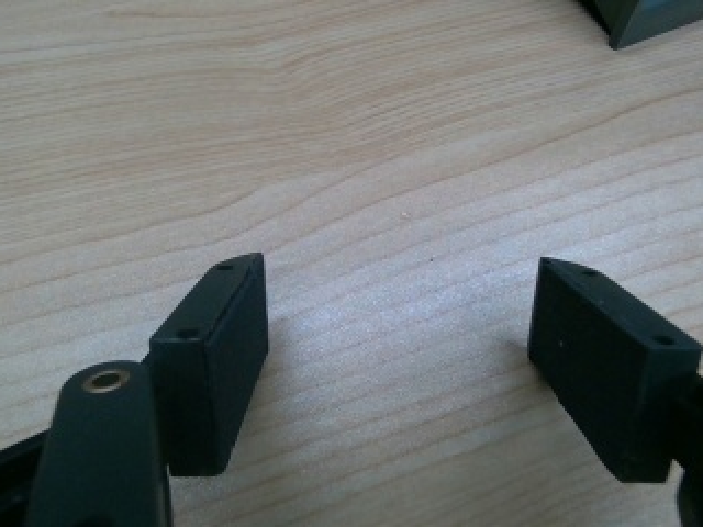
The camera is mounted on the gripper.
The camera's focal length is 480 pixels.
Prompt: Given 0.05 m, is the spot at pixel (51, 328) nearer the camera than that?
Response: No.

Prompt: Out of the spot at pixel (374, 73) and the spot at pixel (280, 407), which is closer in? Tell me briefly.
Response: Pretty sure it's the spot at pixel (280, 407).

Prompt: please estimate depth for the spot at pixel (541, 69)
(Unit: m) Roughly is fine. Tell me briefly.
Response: 0.16 m, roughly.

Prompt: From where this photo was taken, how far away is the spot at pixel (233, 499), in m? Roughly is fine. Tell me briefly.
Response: Its depth is about 0.09 m.

